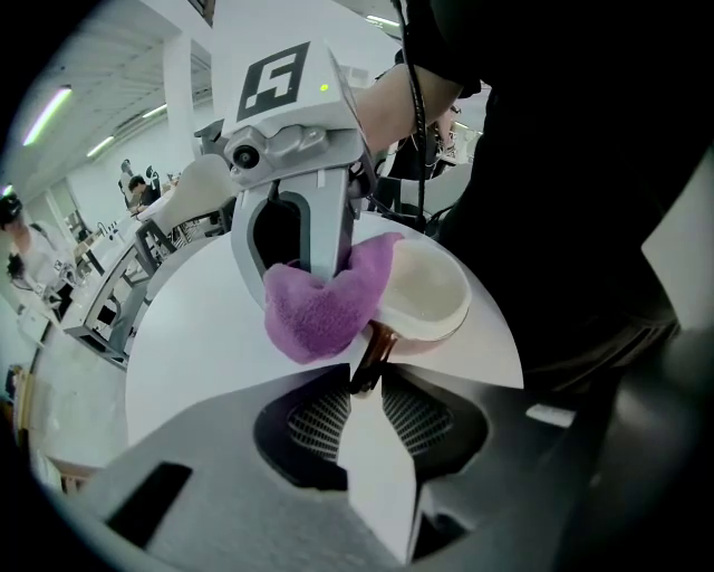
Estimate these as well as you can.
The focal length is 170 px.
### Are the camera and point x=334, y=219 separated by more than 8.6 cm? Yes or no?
yes

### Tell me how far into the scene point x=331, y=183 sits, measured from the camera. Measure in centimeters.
11.1

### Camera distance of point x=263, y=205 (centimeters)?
11.9

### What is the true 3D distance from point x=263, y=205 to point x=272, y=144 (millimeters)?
51

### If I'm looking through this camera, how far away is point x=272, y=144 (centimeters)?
10.2

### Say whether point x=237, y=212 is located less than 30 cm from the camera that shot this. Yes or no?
yes

